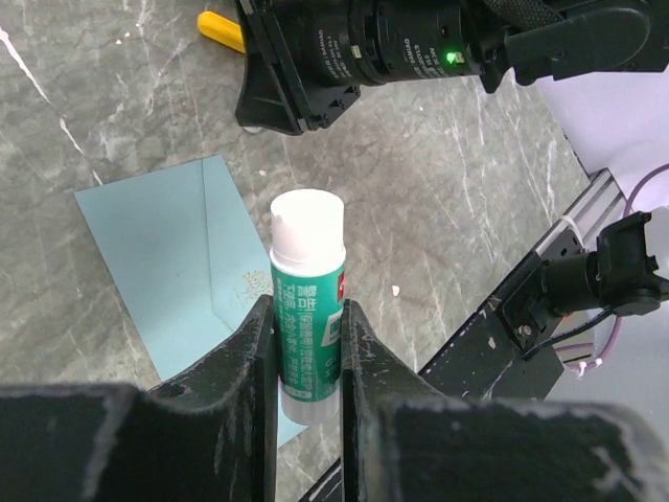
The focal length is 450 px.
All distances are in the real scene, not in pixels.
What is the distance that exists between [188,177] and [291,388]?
0.968 feet

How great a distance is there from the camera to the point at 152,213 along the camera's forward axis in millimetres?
321

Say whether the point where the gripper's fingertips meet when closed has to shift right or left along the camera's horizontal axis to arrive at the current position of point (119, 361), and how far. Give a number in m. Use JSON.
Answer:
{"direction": "left", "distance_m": 0.132}

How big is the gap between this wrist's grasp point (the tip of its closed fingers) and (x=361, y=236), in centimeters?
27.1

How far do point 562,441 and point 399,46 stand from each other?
23.8cm

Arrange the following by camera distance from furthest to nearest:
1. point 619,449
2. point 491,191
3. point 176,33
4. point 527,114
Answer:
point 527,114 > point 491,191 > point 176,33 > point 619,449

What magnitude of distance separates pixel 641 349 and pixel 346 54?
608mm

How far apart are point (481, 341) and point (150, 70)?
392 mm

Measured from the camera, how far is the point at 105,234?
0.30 meters

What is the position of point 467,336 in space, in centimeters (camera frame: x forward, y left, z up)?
(45.5, -13.5, -8.6)

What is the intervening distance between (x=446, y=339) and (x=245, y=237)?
0.22 meters

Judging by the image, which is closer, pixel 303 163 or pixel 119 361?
pixel 119 361

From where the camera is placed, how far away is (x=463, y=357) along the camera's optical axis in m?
0.44

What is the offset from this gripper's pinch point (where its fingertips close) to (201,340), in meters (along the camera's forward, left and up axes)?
(0.167, 0.087, -0.044)

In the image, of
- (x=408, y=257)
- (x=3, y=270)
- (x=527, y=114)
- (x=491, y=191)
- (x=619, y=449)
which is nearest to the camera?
(x=619, y=449)

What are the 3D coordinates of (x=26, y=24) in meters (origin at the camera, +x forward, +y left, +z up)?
(0.311, 0.214, 0.157)

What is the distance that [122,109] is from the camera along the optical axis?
0.33m

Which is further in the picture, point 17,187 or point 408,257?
point 408,257

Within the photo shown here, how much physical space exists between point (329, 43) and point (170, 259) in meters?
0.18

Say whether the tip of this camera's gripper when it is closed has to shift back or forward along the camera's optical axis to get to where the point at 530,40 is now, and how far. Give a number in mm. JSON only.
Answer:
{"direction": "forward", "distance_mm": 46}

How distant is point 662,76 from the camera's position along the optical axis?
1.979 ft

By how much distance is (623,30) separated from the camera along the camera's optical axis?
0.597 feet

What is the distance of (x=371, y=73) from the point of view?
10.26 inches

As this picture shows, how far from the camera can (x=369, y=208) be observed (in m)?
0.43

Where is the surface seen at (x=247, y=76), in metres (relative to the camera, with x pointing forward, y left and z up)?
(0.326, 0.063, 0.126)

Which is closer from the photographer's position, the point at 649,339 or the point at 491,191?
the point at 491,191

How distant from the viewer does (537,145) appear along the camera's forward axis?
24.37 inches
